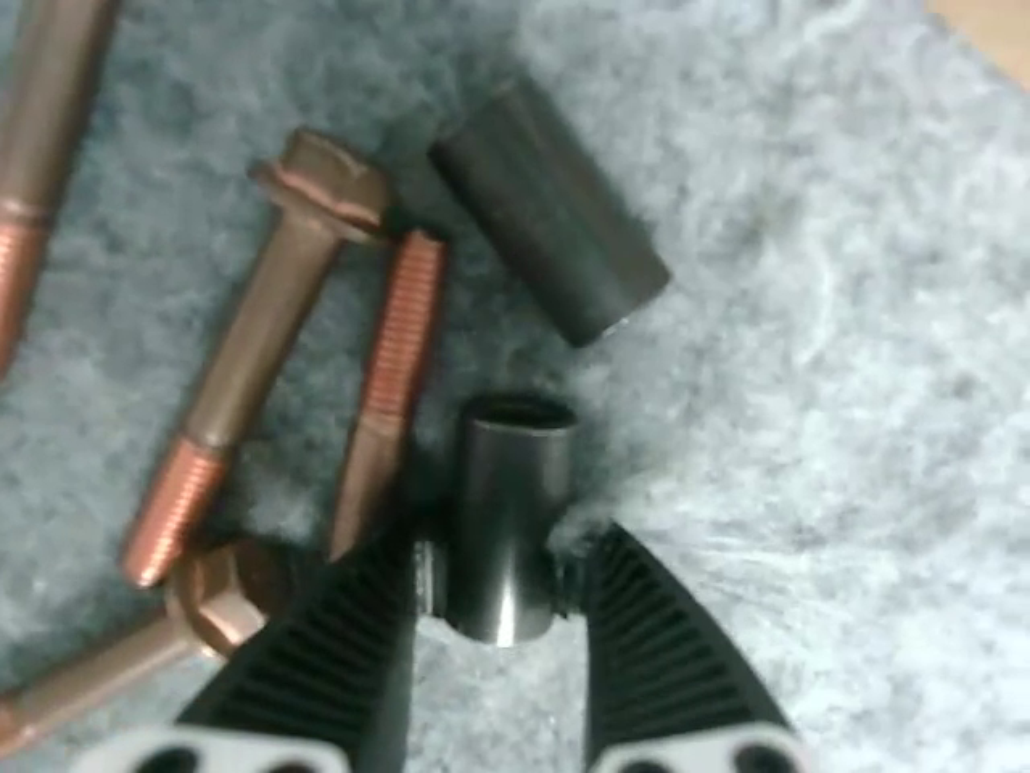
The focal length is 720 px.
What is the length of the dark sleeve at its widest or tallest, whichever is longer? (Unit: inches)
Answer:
approximately 1.5 in
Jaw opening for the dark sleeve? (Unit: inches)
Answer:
approximately 0.6 in
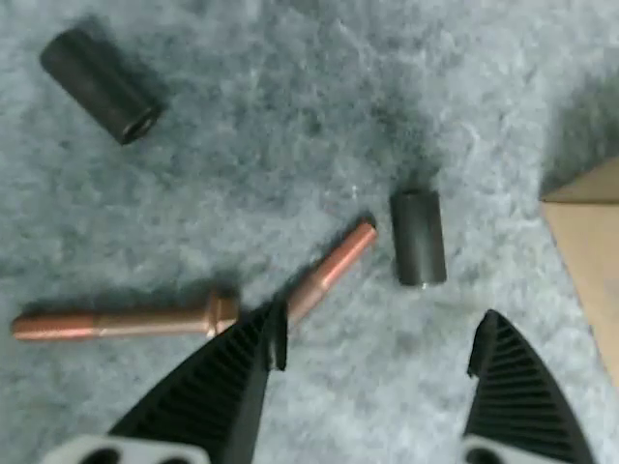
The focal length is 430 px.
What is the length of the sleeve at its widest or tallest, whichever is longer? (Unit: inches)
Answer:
approximately 1.4 in
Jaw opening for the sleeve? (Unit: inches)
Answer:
approximately 0.7 in
